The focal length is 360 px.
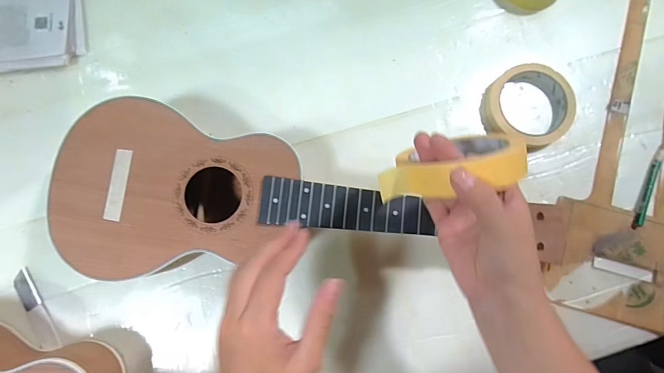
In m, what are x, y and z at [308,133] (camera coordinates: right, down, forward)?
(-0.028, -0.063, 0.428)

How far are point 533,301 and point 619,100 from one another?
1.091ft

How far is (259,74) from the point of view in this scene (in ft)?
1.464

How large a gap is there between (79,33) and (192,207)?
26.0cm

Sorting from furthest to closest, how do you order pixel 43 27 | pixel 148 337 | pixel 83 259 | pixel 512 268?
pixel 43 27, pixel 148 337, pixel 83 259, pixel 512 268

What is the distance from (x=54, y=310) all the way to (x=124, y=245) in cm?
14.5

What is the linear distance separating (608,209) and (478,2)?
294mm

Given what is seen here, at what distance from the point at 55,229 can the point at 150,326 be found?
14.0 cm

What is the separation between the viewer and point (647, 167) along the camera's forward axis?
0.426 meters

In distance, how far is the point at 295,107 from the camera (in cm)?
43.5

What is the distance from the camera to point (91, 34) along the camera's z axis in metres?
0.438

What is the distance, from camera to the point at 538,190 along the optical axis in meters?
0.426

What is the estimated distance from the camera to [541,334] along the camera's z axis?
9.88 inches

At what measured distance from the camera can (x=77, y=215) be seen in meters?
0.332

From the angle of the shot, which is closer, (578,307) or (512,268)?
(512,268)

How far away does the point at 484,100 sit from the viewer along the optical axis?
432 millimetres

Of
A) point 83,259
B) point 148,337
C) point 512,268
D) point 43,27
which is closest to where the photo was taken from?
point 512,268

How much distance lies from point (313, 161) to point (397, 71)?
0.155 metres

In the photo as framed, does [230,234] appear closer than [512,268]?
No

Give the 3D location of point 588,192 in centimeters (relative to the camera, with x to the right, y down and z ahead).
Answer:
(29.8, 0.7, 41.9)

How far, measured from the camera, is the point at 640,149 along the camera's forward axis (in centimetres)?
43.2

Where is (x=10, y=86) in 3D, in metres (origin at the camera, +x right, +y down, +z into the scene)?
(-0.379, -0.118, 0.426)
